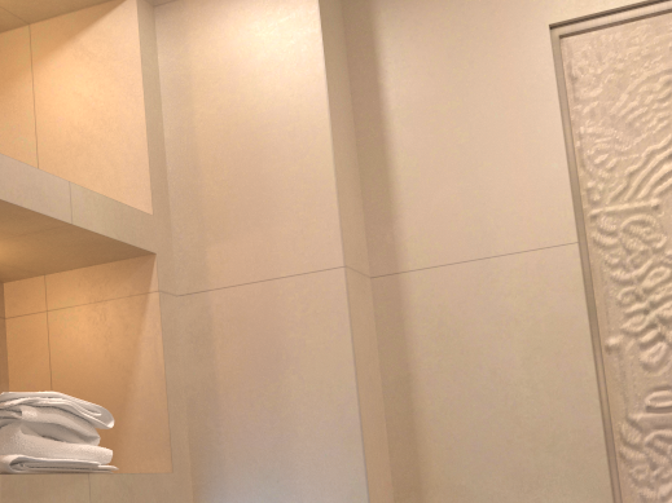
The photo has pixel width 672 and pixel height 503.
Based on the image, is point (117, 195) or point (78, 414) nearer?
point (78, 414)

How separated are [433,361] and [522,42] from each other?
67 cm

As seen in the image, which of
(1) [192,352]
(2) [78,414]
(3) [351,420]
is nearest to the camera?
(2) [78,414]

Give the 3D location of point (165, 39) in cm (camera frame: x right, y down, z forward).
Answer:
(-37, -45, 248)

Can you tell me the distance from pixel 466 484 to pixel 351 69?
2.97 ft

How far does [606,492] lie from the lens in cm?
215

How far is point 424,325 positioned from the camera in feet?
7.64

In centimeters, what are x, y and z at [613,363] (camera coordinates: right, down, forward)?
(53, 22, 221)

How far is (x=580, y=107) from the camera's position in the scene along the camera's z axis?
2.33 metres

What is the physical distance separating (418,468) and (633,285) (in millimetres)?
548

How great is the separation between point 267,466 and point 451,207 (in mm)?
640

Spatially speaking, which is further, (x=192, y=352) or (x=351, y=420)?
(x=192, y=352)

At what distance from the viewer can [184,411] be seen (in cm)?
231

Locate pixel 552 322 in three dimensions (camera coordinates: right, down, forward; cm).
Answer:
(42, 14, 224)

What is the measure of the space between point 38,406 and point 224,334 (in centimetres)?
53

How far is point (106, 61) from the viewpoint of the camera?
2.44 m

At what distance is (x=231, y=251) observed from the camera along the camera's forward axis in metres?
2.34

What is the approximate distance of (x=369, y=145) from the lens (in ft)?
8.00

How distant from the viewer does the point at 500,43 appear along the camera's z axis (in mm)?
2379

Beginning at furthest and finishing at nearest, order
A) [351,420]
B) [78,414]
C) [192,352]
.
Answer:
[192,352], [351,420], [78,414]

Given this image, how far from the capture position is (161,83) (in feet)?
8.10

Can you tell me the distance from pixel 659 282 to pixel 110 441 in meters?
1.12

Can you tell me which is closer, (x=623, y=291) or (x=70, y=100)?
(x=623, y=291)
